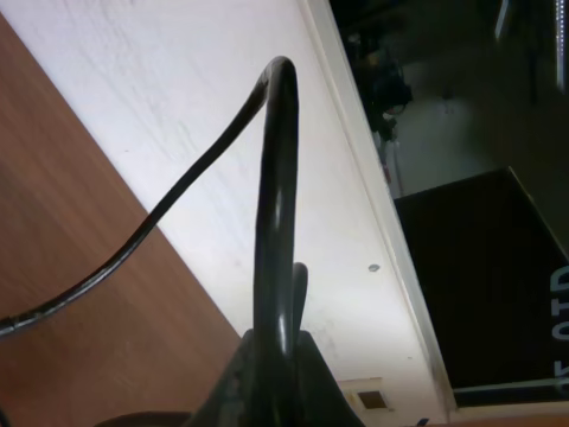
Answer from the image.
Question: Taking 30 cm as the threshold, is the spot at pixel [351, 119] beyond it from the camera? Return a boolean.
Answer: true

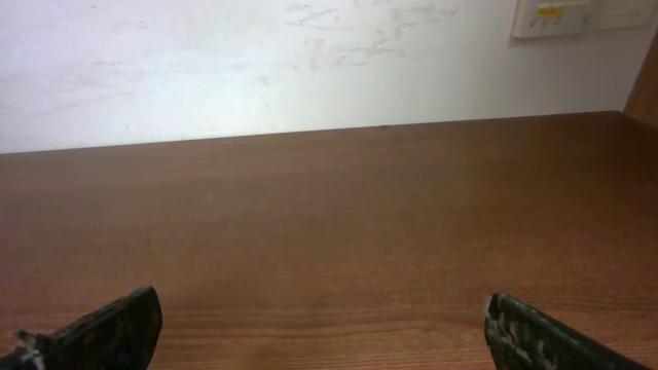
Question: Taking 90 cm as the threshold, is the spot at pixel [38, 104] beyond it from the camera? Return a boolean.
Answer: false

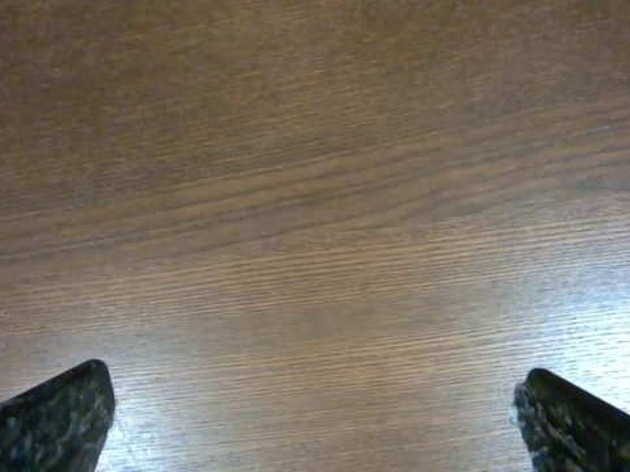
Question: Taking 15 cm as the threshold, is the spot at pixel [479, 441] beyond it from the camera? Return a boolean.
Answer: true

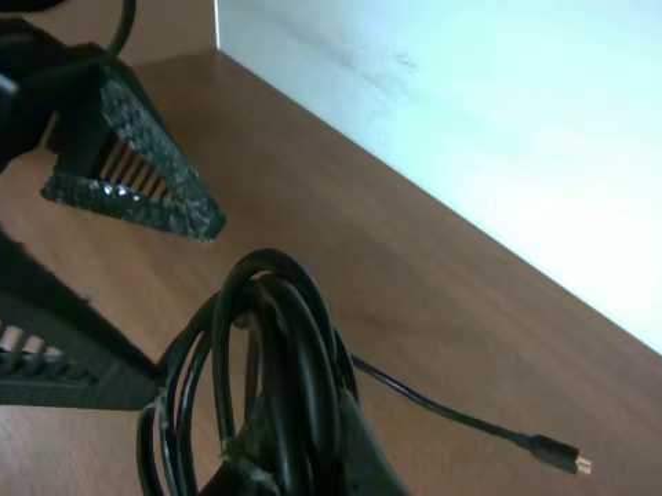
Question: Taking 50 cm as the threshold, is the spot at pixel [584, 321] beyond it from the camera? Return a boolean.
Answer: true

